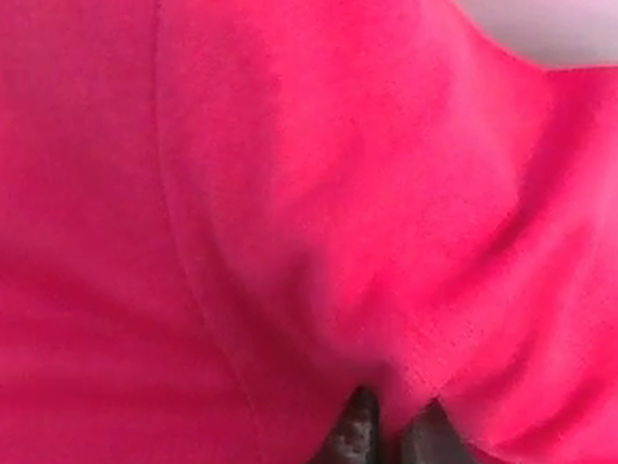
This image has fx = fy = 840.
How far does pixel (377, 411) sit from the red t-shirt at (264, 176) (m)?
0.041
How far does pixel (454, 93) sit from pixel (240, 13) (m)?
0.036
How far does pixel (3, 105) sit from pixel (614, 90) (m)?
0.105
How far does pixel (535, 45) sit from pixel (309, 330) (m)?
0.094
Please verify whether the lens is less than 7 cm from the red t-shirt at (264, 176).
No.
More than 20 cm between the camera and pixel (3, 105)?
No.
